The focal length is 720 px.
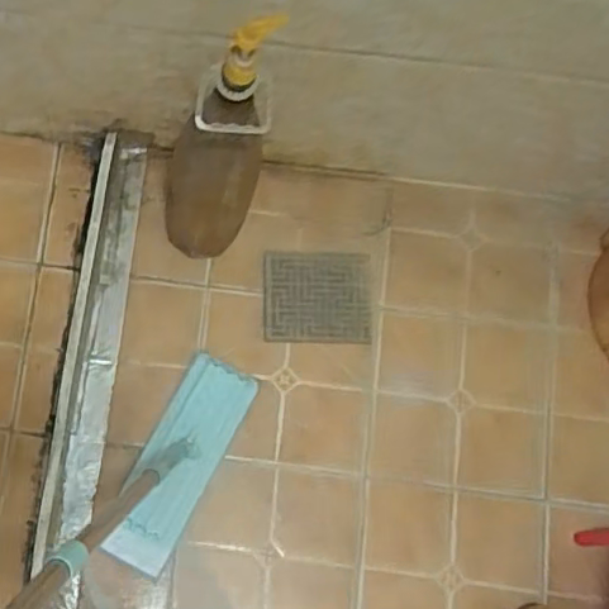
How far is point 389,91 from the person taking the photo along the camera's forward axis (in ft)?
3.986

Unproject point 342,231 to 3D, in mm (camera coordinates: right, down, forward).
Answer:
(58, -122, 1382)

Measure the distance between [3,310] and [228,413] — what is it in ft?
1.431

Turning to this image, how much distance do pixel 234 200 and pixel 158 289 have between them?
255 millimetres

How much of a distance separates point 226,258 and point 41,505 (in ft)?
1.784

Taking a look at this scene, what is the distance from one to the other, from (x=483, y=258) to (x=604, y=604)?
61.2 cm

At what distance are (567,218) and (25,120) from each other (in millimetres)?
997

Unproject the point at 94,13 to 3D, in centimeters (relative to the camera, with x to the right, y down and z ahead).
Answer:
(-30.2, -40.1, 106.2)

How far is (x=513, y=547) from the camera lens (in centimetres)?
121.6

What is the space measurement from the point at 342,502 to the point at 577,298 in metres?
0.564

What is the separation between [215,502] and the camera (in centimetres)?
117.3

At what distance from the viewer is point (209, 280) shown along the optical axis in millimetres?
1304

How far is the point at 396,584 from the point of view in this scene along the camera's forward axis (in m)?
1.156

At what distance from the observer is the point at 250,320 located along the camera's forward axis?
128.2 cm

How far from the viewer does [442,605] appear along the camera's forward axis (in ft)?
3.780

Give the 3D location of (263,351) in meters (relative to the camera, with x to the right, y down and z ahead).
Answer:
(-0.074, 0.085, 1.267)

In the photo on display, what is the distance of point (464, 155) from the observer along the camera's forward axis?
1.343 meters

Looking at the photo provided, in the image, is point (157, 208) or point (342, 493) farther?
point (157, 208)

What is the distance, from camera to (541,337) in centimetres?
136.1
